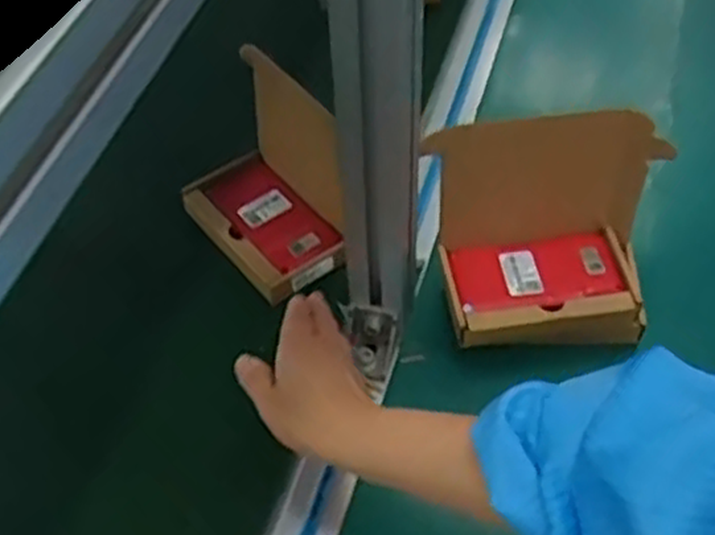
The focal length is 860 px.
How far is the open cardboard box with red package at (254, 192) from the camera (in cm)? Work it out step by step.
Edges: (263, 52), (263, 296)
True size: about 19.0 cm
Size in pixels = 296 - 52 = 244 px
Distance from the camera = focal length * true size / size in pixels = 860 * 19.0 / 244 = 67.0 cm
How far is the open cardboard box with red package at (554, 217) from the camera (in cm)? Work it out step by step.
Edges: (421, 153), (676, 153)
True size: about 18.6 cm
Size in pixels = 676 - 421 = 255 px
Distance from the camera = focal length * true size / size in pixels = 860 * 18.6 / 255 = 62.7 cm
